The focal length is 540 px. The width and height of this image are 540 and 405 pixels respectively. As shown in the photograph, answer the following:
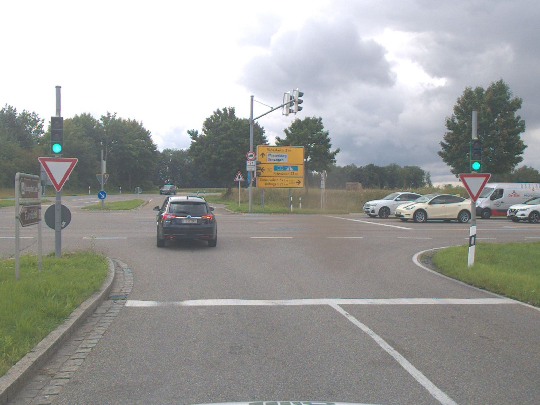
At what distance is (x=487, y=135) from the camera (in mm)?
50541

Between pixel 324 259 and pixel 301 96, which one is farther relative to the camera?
pixel 301 96

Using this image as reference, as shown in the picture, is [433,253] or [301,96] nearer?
[433,253]

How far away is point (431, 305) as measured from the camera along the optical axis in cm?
835

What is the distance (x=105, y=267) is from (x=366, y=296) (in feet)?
17.0

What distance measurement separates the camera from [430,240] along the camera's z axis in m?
20.7

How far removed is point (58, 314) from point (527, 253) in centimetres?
1325

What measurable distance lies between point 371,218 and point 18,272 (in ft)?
85.3

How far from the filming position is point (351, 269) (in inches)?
500

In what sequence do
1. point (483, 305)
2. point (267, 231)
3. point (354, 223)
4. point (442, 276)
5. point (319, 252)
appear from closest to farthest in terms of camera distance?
point (483, 305), point (442, 276), point (319, 252), point (267, 231), point (354, 223)

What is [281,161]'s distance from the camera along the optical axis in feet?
125

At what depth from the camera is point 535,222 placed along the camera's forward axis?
1263 inches

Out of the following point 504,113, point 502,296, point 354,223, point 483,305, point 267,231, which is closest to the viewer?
point 483,305

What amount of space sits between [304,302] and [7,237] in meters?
13.5

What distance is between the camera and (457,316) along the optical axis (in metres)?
7.57

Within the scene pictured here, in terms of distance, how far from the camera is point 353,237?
21.2m

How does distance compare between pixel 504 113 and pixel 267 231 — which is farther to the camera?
pixel 504 113

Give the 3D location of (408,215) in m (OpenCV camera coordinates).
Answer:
(7.90, 0.69, 31.13)

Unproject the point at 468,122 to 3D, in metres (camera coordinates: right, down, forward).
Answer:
(18.15, -6.95, 49.95)

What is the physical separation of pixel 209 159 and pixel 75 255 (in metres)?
53.2

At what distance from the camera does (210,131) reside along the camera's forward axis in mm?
66019

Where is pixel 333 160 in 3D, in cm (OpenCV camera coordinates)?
(660, -415, 5678)

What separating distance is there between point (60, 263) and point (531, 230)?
23.1 m
